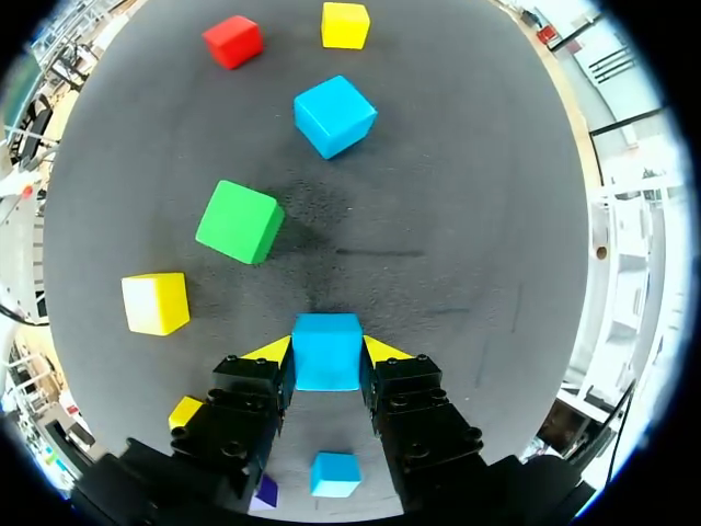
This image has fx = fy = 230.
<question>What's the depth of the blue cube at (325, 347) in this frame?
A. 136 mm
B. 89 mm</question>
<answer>B</answer>
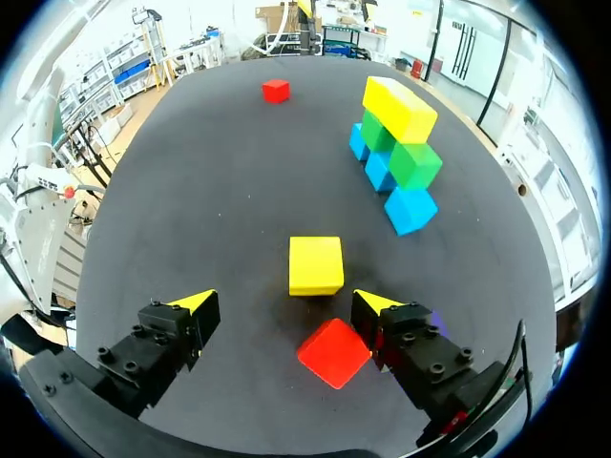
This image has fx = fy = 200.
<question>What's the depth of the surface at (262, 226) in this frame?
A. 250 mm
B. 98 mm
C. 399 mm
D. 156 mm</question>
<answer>D</answer>
